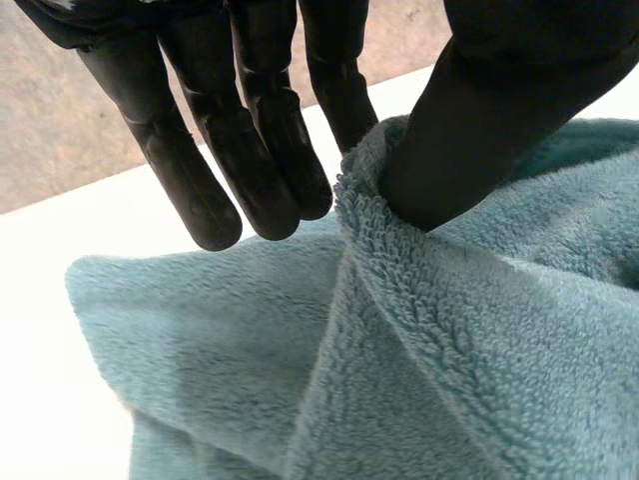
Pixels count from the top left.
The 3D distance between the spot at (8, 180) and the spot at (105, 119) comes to 19 cm.
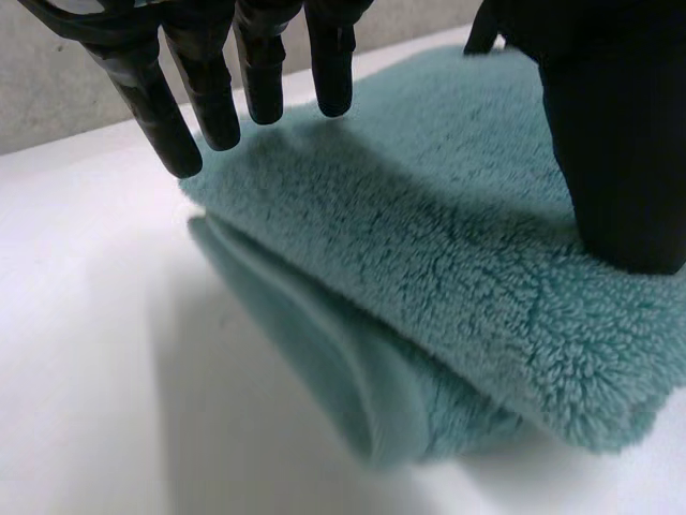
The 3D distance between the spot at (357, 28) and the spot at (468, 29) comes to 21 cm.
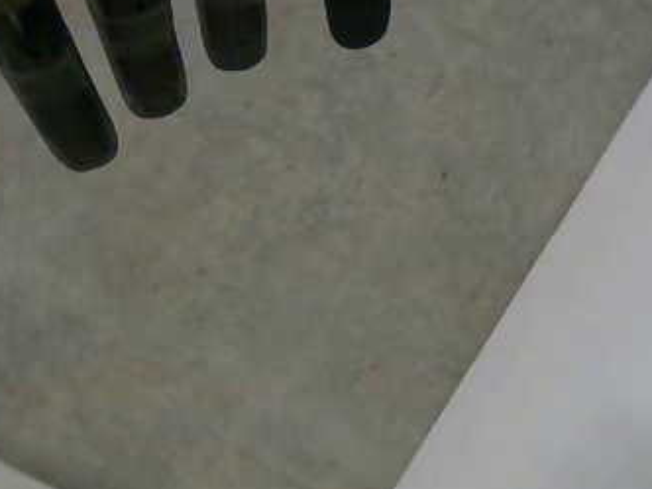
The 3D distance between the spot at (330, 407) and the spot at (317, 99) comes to 24 cm.
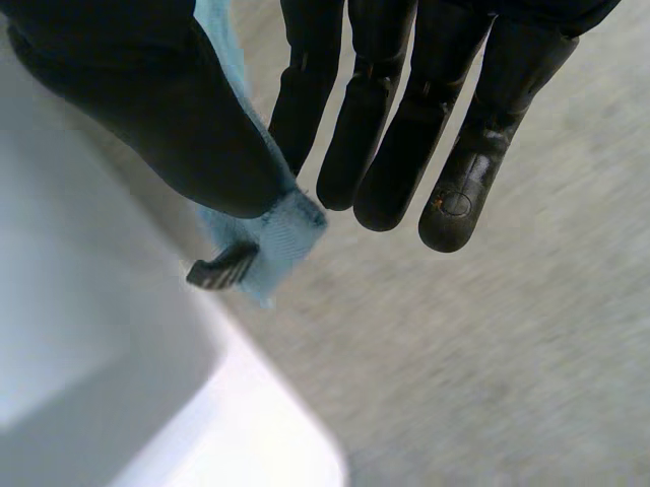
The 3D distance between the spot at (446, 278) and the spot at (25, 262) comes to 55 cm.
